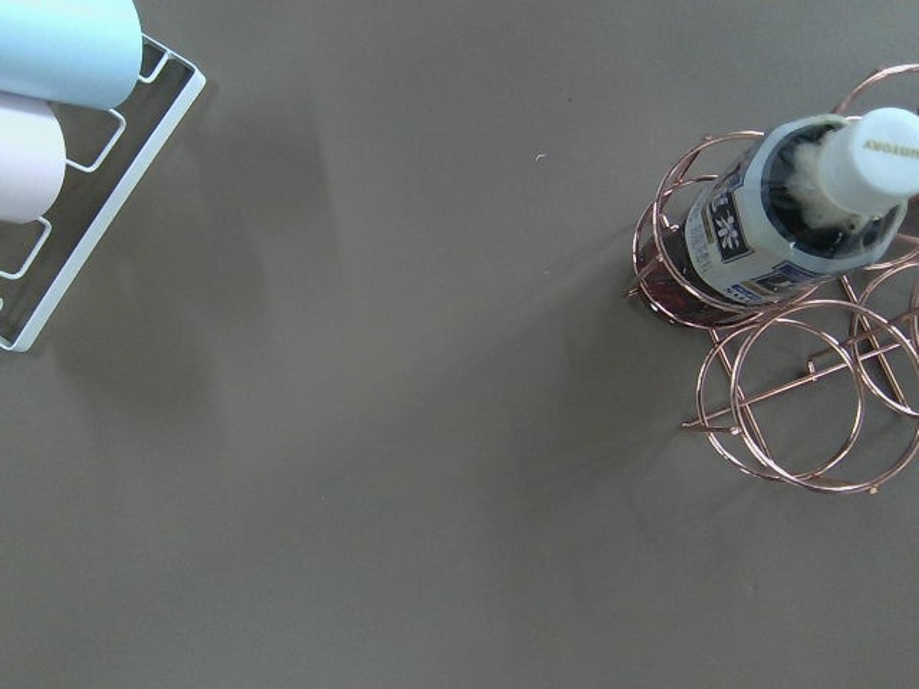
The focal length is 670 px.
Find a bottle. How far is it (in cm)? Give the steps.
Position in the image: (809, 208)
Edge pixels: (756, 145), (818, 282)
Span in pixels = √((818 − 756)² + (282 − 145)²) = 150 px
Physical span ≈ 5.7 cm
Depth = focal length × physical span ÷ span in pixels = 670 × 5.7 ÷ 150 = 25.5 cm
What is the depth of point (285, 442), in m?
0.428
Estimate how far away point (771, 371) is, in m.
0.412
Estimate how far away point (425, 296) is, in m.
0.432
